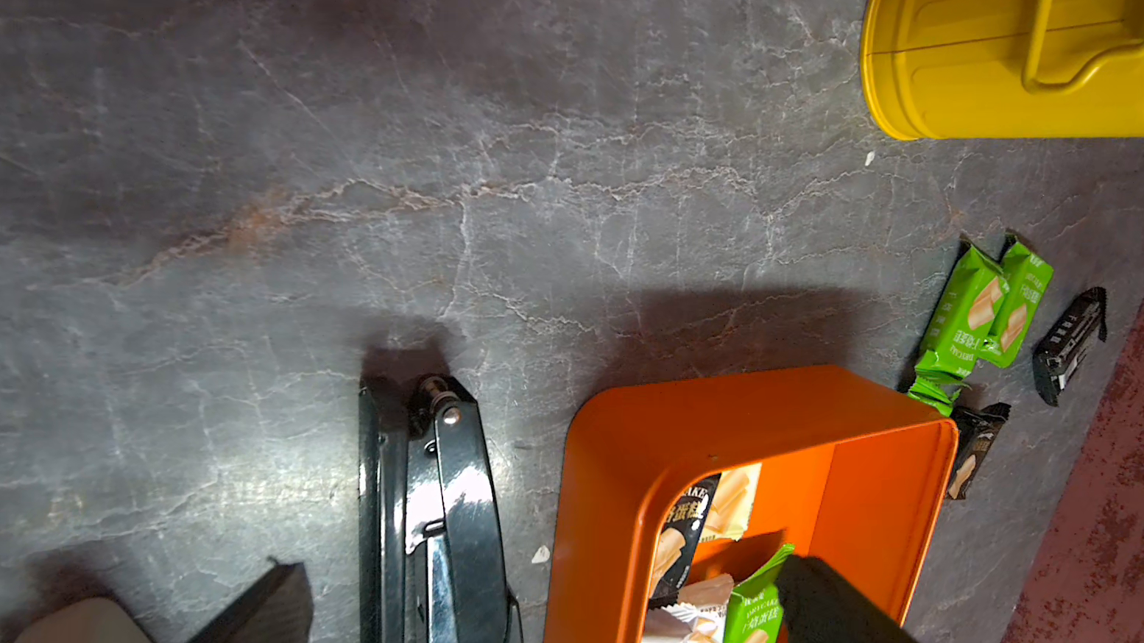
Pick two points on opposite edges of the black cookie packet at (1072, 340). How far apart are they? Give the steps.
Physical size ≈ 8.9 cm
Edges: (1037, 388), (1106, 295)
Apparent size = √((1106 - 1037)² + (388 - 295)²) = 116 px
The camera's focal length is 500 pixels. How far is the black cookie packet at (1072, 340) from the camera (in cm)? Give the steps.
Distance = focal length × physical size / apparent size = 500 × 8.9 / 116 = 38.4 cm
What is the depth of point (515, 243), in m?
0.18
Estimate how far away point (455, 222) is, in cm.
16.7
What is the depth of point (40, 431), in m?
0.13
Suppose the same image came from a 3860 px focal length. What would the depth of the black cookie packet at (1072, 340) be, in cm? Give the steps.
Distance = focal length × physical size / apparent size = 3860 × 8.9 / 116 = 296.2 cm
